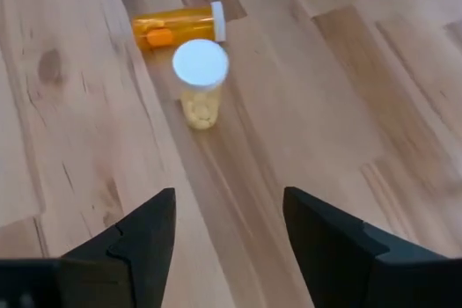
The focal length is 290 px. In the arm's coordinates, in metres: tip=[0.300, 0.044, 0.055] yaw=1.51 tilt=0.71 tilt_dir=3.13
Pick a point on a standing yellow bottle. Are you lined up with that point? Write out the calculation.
Standing yellow bottle: at (200, 95)
Going straight down, the gripper lands at: (228, 218)
Offset right in the picture: about -0.015 m
Offset up in the picture: about 0.056 m
Picture right, in the arm's axes = (cos(yaw), sin(yaw)) = (cos(1.51), sin(1.51)) = (0.061, 0.998)
Picture up, in the arm's axes = (-sin(yaw), cos(yaw)) = (-0.998, 0.061)
Move = offset right * picture right + offset up * picture up = -0.015 * (0.061, 0.998) + 0.056 * (-0.998, 0.061) = (-0.057, -0.012) m
New position = tip + move = (0.300, 0.044) + (-0.057, -0.012) = (0.243, 0.032) m
Distance to move = sqrt((-0.057)^2 + (-0.012)^2) = 0.058 m
Lined up (within 0.02 m)? 0.058 >= 0.02, so no
